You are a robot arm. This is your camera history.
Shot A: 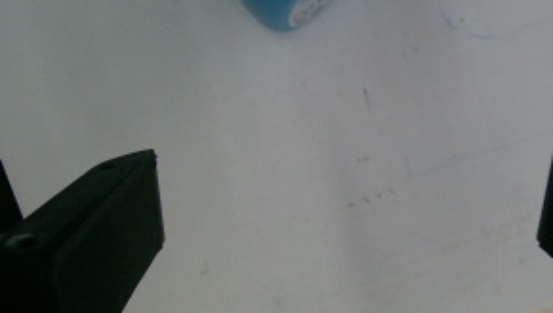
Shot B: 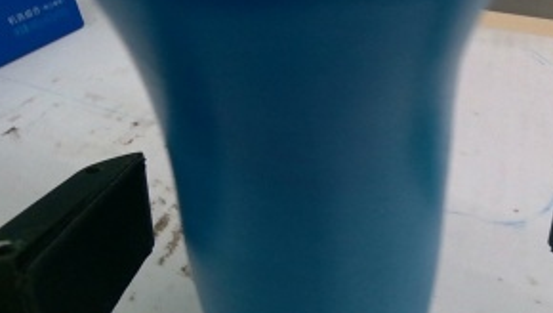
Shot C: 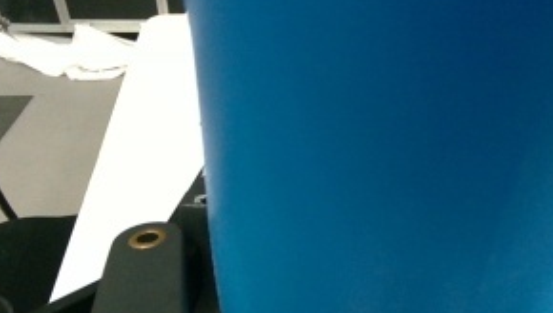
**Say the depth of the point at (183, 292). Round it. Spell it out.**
seven centimetres

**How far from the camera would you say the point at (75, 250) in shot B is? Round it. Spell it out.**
seven centimetres

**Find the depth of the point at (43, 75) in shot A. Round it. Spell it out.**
twenty-seven centimetres

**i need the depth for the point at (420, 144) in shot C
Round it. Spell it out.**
four centimetres

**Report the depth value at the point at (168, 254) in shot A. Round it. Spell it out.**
twenty-eight centimetres

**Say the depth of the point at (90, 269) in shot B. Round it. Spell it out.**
seven centimetres

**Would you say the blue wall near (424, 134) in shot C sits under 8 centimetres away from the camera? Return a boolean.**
true

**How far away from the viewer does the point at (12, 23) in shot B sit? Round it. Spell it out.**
thirty-three centimetres

